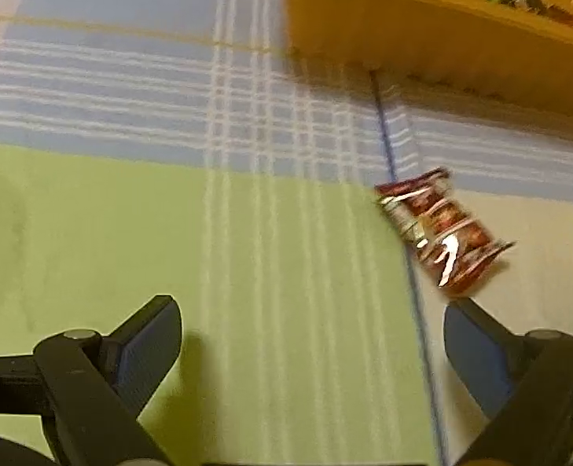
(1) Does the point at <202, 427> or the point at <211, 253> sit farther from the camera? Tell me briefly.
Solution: Farther: the point at <211, 253>
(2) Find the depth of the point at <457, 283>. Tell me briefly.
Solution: Roughly 8.2 inches from the viewpoint.
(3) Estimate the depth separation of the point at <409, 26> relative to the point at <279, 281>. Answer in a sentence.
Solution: It's 1.2 inches farther away.
